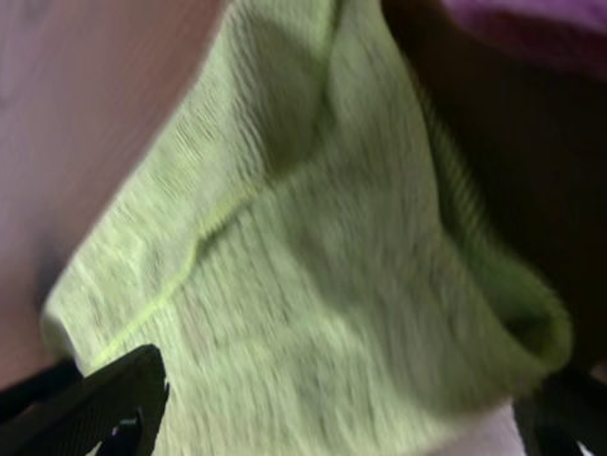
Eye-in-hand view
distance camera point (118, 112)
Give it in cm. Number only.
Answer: 22.0
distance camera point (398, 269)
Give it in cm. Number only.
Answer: 10.2
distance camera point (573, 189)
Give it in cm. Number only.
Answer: 8.2
